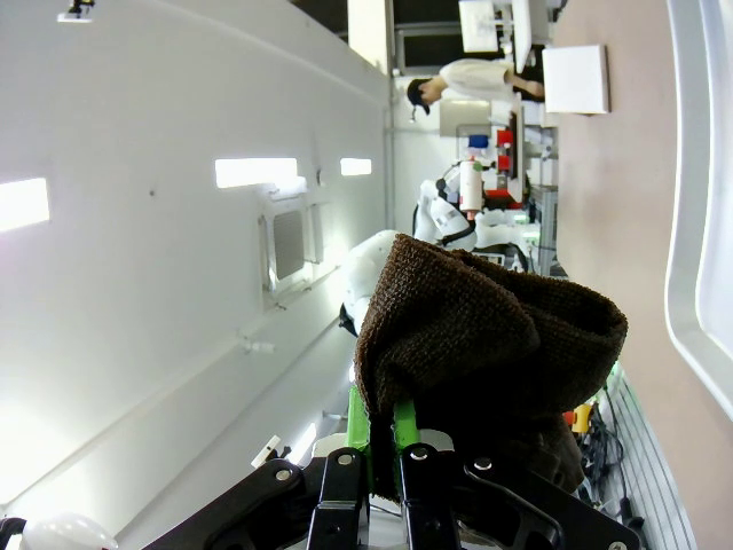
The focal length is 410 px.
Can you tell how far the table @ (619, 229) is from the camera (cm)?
50.5 cm.

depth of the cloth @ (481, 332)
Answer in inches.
4.7 in.

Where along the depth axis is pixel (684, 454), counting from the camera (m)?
0.254 m.

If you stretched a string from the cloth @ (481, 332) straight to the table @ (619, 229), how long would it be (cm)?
50.9 cm.

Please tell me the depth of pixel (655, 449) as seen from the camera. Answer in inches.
21.0 in.

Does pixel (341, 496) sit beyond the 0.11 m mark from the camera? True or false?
False.

